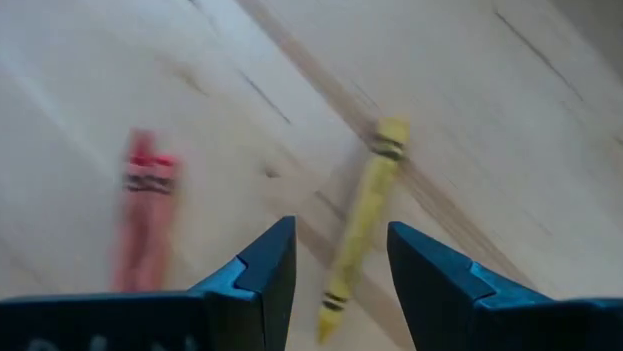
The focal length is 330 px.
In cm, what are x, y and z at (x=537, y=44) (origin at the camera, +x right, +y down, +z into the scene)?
(7.2, -4.2, 10.1)

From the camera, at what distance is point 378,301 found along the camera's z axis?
12.7 cm

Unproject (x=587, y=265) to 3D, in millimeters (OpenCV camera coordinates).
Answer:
(97, 32, 110)

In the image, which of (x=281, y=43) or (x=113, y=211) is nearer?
(x=281, y=43)

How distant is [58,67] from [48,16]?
0.019 metres

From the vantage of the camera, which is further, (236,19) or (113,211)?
(113,211)

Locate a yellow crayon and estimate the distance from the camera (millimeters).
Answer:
(359, 229), 122 millimeters

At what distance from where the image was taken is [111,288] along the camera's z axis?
0.148 m

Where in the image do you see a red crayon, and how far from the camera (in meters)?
(140, 214), 0.137 meters

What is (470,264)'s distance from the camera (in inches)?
2.90

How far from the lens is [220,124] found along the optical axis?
0.410 ft

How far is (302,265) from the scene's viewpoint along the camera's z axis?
130 millimetres

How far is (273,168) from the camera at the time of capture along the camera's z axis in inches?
4.90

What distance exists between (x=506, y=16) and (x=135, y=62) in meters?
0.132

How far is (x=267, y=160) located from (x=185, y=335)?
0.090m

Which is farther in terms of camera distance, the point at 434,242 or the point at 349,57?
the point at 349,57

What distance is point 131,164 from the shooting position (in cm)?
13.3

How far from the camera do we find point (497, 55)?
0.340ft

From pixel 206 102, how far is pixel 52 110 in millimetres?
69
